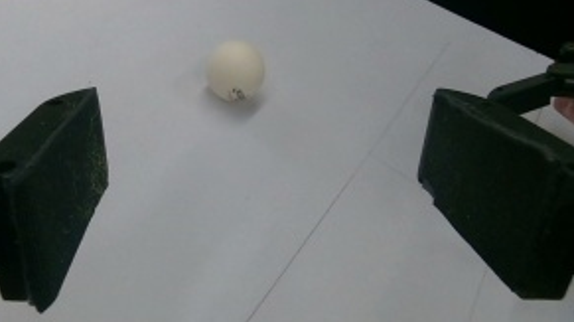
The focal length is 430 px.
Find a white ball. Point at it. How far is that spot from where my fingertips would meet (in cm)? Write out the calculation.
Where the fingertips would meet: at (254, 133), depth ≈ 10.8 cm
White ball: at (235, 70), depth ≈ 27.0 cm
Forward = object depth − fingertip depth = 27.0 − 10.8 = 16.2 cm
Right of the fingertips ≈ -0.5 cm
Down from the fingertips ≈ -4.7 cm
Straight-line distance = √(forward² + right² + down²) = √(16.2² + (-0.5)² + (-4.7)²) = 16.9 cm
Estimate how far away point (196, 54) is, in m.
0.33
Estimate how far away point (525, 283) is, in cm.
7.8
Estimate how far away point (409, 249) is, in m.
0.25
